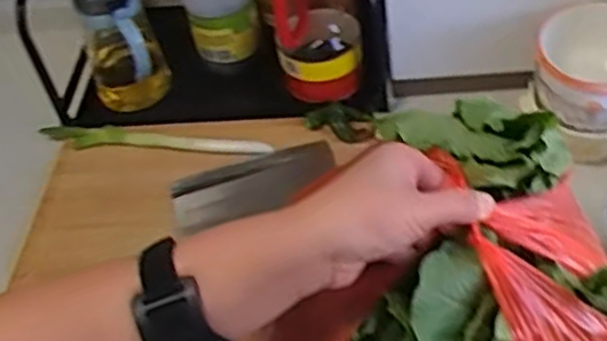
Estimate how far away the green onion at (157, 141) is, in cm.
92.9
